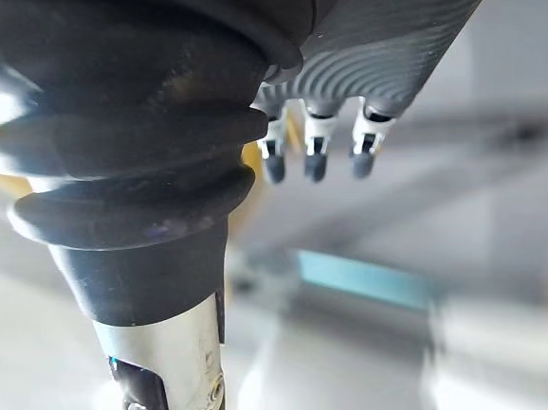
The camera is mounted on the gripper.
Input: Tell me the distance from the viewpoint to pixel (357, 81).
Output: 3.7 in.
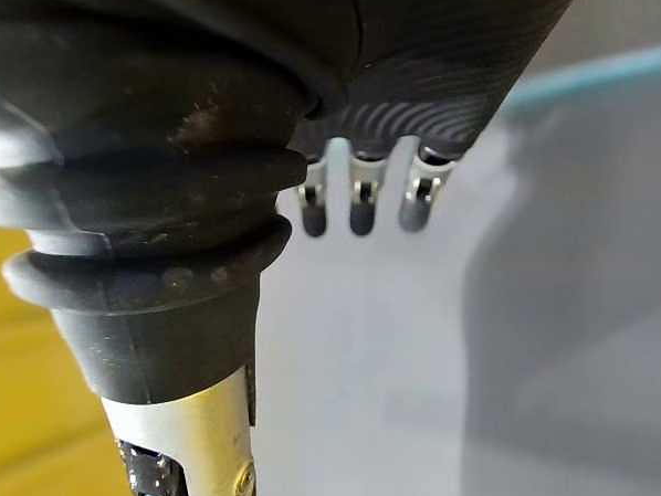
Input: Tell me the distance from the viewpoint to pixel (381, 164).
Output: 5.7 in.
